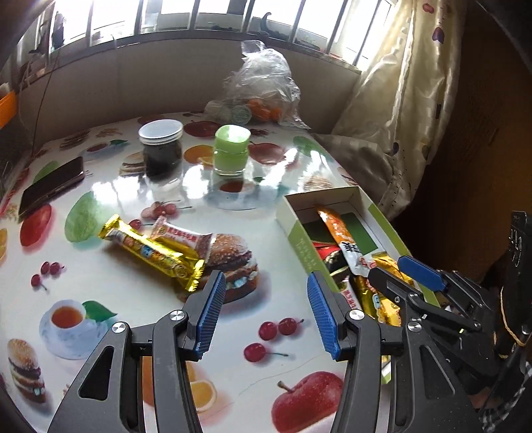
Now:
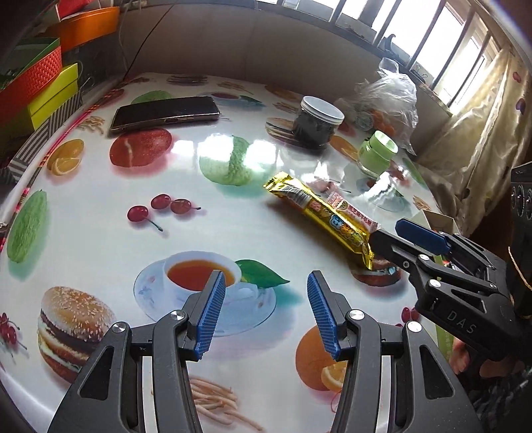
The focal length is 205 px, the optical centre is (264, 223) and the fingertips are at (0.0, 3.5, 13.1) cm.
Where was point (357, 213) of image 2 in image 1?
[178, 233]
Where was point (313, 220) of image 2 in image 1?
[134, 255]
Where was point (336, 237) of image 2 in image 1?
[153, 265]
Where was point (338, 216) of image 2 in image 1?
[149, 245]
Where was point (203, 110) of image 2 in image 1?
[72, 174]
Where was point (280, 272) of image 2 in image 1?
[110, 307]
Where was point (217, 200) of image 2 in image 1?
[74, 256]
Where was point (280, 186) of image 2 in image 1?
[108, 231]
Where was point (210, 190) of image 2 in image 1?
[70, 249]
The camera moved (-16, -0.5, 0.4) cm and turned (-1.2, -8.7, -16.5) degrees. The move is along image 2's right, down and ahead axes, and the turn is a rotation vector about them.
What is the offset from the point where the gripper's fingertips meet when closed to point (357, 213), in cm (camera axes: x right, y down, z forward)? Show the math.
Match in image 1: (178, 233)
Lens distortion: too large to triangulate
Depth by eye ~ 21.0 cm
Right of the camera ~ 10.3 cm
Down from the camera ~ -1.1 cm
From the fingertips = (right, down, depth) - fingertips = (10.3, -1.1, 21.0) - (0.0, 3.5, 13.1) = (10.3, -4.6, 7.9) cm
Between the fingers? no
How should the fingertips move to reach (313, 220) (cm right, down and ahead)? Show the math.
Match in image 1: (134, 255)
Lens distortion: too large to triangulate
Depth by eye ~ 20.0 cm
Right of the camera = (x - centre x) * depth / focal length = (313 - 264) * 20.0 / 205 = 4.8 cm
Down from the camera = (y - centre y) * depth / focal length = (220 - 223) * 20.0 / 205 = -0.3 cm
From the fingertips = (right, down, depth) - fingertips = (4.8, -0.3, 20.0) - (0.0, 3.5, 13.1) = (4.8, -3.8, 6.9) cm
Between the fingers? no
